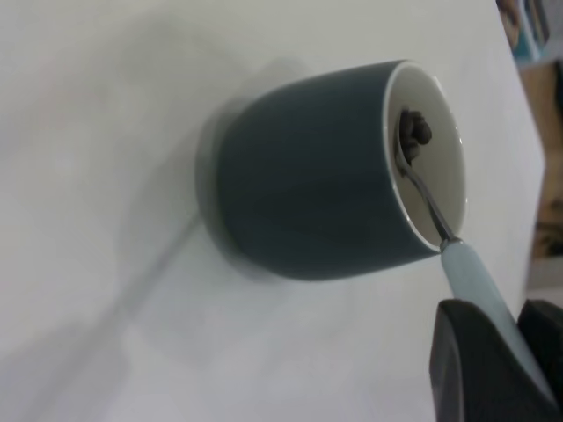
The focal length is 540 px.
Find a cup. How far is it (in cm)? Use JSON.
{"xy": [318, 206], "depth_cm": 21.9}
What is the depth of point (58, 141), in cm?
20.0
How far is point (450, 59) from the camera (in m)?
0.565
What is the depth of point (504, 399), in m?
0.086
